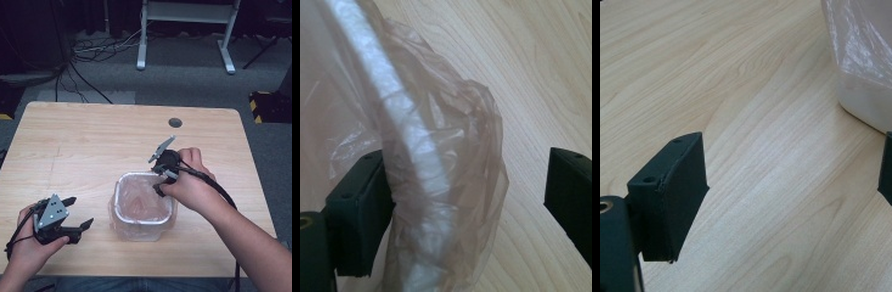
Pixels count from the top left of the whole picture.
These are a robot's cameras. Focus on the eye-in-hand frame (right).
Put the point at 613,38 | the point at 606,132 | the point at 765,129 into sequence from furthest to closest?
the point at 613,38
the point at 606,132
the point at 765,129

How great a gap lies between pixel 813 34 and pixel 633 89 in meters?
0.198

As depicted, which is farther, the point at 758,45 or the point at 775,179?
the point at 758,45

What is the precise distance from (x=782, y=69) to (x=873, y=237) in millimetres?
172

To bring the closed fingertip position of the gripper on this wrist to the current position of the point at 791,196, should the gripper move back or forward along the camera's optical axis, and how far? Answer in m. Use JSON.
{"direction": "forward", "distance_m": 0.059}

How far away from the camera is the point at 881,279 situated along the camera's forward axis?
0.132 m

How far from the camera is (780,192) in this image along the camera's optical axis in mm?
174

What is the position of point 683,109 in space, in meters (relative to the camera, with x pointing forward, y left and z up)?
(0.242, 0.055, 0.033)

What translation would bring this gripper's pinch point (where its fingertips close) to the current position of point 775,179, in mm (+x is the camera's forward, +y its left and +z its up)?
(69, 0, -15)

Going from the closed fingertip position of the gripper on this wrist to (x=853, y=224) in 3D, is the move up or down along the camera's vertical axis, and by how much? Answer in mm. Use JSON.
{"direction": "down", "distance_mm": 39}

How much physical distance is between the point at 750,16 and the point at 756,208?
0.261 metres

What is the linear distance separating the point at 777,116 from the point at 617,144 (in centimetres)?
13.3

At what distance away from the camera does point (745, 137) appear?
8.21 inches

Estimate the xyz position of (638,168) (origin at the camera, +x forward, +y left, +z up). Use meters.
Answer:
(0.208, 0.080, -0.017)

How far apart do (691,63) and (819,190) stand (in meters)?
0.195

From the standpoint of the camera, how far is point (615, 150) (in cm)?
22.4

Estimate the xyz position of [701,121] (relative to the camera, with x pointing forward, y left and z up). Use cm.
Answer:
(22.9, 3.7, 2.1)

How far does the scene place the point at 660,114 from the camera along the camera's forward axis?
0.242 meters

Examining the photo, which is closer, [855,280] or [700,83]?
[855,280]

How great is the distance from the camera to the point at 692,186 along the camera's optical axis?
0.315 feet

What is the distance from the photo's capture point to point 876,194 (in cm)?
16.1

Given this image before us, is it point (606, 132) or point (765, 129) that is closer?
point (765, 129)

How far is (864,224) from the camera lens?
15.1 centimetres

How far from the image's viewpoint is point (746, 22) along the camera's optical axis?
32.6 centimetres

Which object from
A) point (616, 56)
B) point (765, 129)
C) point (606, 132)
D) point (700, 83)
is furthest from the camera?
point (616, 56)

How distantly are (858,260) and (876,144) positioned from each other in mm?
85

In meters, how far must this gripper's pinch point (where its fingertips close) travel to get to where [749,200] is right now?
0.071
